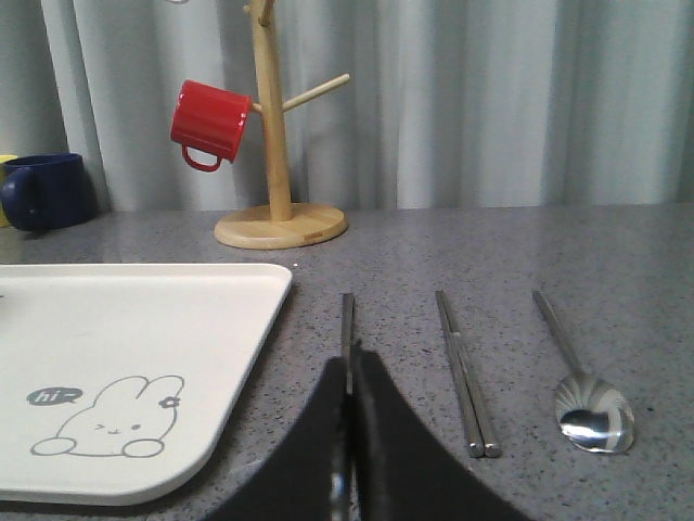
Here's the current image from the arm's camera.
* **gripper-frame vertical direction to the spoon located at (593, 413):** down
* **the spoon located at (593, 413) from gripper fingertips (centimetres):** 21
